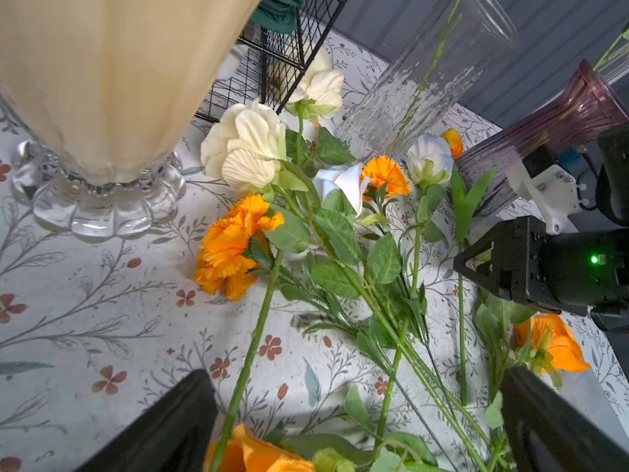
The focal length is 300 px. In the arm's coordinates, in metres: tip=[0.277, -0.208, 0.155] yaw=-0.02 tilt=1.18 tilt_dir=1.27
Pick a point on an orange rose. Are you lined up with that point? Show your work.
Orange rose: at (251, 459)
Spot straight below the gripper: (233, 413)
Gap right in the picture ≈ -0.002 m
Gap up in the picture ≈ -0.020 m
Picture right, in the arm's axes = (cos(yaw), sin(yaw)) = (cos(-0.02), sin(-0.02)) = (1.000, -0.020)
Picture up, in the arm's axes = (-sin(yaw), cos(yaw)) = (0.020, 1.000)
Move = gap right × picture right + gap up × picture up = -0.002 × (1.000, -0.020) + (-0.020) × (0.020, 1.000) = (-0.002, -0.020) m
Target = tip + move = (0.277, -0.208) + (-0.002, -0.020) = (0.275, -0.228) m
Distance to move = √((-0.002)² + (-0.020)²) = 0.02010 m
Lined up (within 0.02 m)? 0.02010 ≥ 0.02, so no
